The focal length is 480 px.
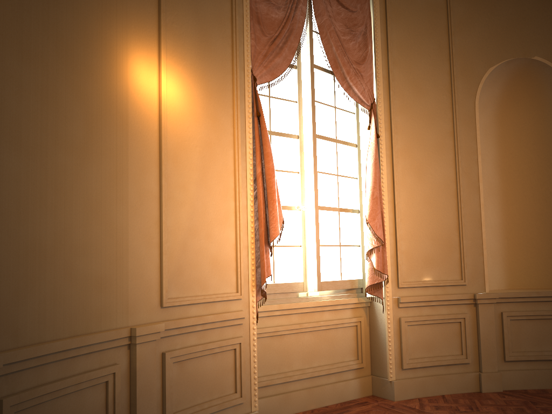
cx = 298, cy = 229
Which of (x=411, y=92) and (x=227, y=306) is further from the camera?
(x=411, y=92)

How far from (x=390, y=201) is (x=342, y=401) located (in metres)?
1.81

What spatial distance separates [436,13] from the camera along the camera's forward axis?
4609 mm

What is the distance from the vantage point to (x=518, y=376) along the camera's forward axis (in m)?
4.38

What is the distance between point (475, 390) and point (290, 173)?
2575 mm

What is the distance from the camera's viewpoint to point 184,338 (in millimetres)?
2966

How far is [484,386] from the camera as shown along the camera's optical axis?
4.31 m

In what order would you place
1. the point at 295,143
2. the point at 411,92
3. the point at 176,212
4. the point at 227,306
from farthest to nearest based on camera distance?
1. the point at 411,92
2. the point at 295,143
3. the point at 227,306
4. the point at 176,212

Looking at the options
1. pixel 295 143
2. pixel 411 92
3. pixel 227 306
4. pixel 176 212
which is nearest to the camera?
pixel 176 212

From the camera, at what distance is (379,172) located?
13.9ft

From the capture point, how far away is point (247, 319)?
11.2 feet

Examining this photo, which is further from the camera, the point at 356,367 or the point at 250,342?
the point at 356,367

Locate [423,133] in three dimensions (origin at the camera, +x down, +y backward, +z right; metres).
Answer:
(-0.90, -4.47, 1.17)

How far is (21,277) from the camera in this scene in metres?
2.01

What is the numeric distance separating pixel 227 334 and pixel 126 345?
2.66ft

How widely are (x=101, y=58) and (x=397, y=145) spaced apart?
8.82 ft

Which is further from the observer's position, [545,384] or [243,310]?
[545,384]

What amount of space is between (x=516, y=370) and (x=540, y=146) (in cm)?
226

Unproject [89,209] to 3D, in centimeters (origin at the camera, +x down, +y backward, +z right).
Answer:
(-10, -240, -105)

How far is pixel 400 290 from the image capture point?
427 cm

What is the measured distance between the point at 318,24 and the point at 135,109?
6.84ft

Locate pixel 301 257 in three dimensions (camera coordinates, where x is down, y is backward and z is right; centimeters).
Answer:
(24, -405, 3)

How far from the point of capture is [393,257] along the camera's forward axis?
4.27 meters
